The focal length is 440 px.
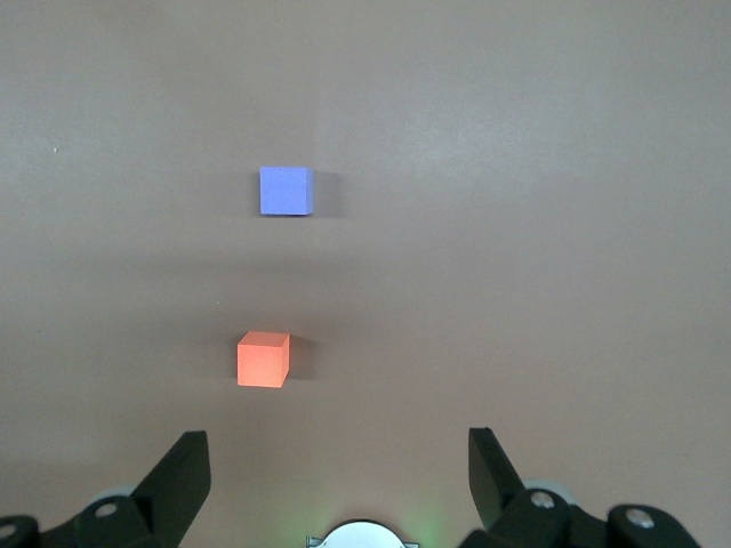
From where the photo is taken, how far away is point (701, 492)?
696 mm

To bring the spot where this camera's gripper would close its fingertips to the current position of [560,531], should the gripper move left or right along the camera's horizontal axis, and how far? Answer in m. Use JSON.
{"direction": "right", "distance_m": 0.052}

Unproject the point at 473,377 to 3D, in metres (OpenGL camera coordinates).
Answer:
(0.160, -0.154, -0.671)

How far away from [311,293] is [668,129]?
0.545 metres

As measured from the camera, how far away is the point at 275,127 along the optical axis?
610mm

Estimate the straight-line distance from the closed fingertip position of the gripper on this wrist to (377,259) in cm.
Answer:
48.5

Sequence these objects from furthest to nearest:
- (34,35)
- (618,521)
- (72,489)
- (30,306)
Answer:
(72,489), (30,306), (34,35), (618,521)

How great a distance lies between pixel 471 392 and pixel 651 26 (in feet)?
1.825

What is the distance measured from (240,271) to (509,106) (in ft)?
1.456

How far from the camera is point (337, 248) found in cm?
64.0

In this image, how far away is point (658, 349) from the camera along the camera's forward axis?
654 millimetres

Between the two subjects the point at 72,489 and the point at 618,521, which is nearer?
the point at 618,521

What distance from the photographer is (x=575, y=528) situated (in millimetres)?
99

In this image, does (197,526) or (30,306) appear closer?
(30,306)

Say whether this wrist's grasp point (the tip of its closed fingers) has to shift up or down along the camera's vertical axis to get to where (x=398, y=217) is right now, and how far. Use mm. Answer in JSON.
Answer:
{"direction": "up", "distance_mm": 143}

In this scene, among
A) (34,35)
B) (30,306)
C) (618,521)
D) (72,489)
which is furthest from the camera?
(72,489)

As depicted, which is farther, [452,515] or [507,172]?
[452,515]

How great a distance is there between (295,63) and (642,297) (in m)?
0.593

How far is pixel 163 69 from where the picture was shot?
60.0cm

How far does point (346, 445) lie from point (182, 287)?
0.353m

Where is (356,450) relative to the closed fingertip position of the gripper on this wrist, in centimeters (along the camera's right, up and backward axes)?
(-0.7, -21.8, -53.6)

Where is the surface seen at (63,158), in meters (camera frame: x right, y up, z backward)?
(-0.437, 0.169, -0.626)

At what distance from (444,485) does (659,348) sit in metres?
0.390

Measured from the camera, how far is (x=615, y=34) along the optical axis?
22.63 inches

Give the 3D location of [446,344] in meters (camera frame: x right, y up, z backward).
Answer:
(0.116, -0.102, -0.662)

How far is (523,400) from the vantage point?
67.5cm

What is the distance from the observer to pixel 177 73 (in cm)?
60.0
